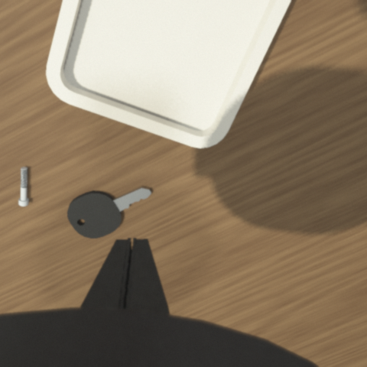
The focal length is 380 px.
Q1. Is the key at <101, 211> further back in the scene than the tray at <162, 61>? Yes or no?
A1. yes

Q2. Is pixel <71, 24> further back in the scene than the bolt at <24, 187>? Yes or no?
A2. no

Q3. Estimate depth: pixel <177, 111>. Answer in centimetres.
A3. Around 17.4 centimetres.

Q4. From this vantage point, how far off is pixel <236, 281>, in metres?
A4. That's 0.229 metres.

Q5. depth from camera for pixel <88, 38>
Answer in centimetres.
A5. Pixel <88, 38> sits about 15.6 centimetres away.

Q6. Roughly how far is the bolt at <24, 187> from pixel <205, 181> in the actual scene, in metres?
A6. I get 0.089 metres.

